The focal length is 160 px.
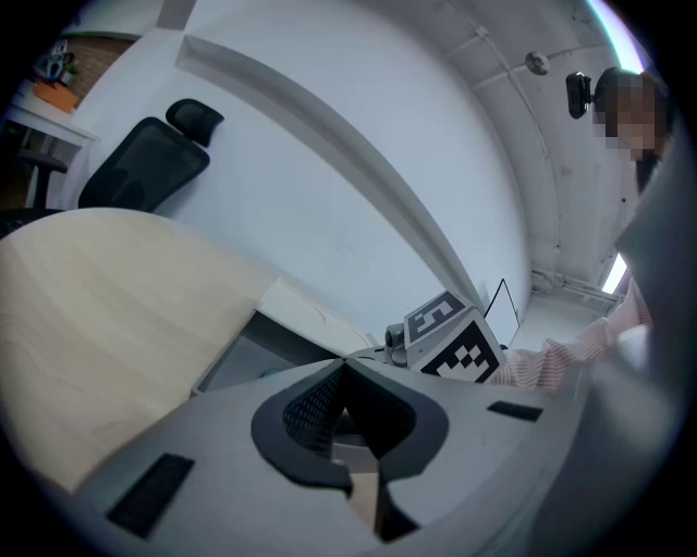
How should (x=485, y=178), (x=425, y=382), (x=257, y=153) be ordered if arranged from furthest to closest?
(x=485, y=178)
(x=257, y=153)
(x=425, y=382)

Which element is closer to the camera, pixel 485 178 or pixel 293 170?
pixel 293 170

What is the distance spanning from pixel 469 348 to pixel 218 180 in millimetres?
995

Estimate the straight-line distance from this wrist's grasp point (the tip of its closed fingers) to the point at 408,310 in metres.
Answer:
1.164

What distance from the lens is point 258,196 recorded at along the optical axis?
0.677 meters

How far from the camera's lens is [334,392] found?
0.297ft

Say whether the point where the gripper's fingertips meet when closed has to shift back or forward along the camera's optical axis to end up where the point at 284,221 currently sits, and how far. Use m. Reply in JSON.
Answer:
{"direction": "forward", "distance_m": 0.640}

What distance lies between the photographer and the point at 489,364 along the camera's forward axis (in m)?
0.090

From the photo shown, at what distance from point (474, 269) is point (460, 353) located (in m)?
1.430

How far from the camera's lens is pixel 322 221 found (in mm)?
815

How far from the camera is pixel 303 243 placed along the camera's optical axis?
0.806 m

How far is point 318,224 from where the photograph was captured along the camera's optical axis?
2.663ft

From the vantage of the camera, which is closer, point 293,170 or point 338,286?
point 293,170

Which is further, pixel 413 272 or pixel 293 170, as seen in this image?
pixel 413 272

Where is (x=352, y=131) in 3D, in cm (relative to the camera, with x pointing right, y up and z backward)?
(2.0, 69.2, -62.5)

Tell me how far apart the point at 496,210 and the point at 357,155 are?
139.5 centimetres

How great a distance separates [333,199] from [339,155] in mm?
252

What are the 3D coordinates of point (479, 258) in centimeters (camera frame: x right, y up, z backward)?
(110.6, 15.7, -116.3)

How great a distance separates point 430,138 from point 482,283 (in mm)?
1271

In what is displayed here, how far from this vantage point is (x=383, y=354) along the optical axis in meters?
0.171

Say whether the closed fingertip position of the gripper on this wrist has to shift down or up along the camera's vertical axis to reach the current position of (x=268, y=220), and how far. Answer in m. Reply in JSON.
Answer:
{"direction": "up", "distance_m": 0.327}

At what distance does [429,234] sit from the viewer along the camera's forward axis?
40.57 inches

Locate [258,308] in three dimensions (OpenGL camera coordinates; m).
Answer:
(-0.100, -0.035, -0.169)

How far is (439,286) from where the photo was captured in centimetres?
123.7

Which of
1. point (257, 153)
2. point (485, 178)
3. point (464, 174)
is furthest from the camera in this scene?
point (485, 178)

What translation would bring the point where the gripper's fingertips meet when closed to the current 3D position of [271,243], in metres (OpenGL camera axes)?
(-0.382, 0.220, -0.643)

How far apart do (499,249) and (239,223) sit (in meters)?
2.143
